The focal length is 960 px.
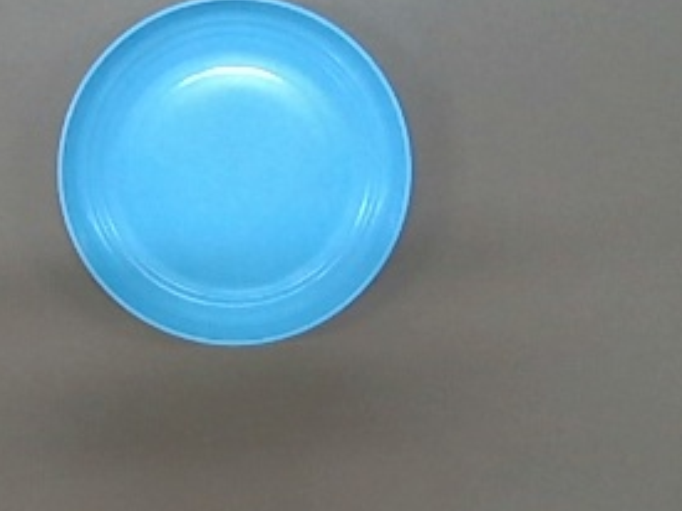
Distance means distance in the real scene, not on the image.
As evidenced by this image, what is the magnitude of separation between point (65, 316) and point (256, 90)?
0.177 m

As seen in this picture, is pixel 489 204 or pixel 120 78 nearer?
pixel 120 78

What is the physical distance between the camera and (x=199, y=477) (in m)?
0.598

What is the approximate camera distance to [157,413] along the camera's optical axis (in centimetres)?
58.6

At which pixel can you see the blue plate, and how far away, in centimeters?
(234,169), 55.3 centimeters

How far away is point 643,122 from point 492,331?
0.483 ft

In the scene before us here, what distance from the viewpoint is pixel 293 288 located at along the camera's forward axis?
56.6 centimetres

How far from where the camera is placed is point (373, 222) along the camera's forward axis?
1.837ft

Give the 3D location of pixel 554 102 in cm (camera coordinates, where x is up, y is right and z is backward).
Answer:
(8.7, 11.9, -57.3)

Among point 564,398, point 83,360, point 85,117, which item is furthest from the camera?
point 564,398

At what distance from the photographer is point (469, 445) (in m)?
0.616

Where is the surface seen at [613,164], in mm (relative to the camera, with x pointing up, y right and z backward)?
(52, 154, -585)

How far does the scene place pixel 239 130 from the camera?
0.549 meters

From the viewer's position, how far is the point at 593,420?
0.622m

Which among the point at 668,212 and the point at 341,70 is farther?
the point at 668,212

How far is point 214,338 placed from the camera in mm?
563

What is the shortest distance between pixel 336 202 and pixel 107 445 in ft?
0.678

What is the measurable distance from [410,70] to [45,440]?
31.3 centimetres
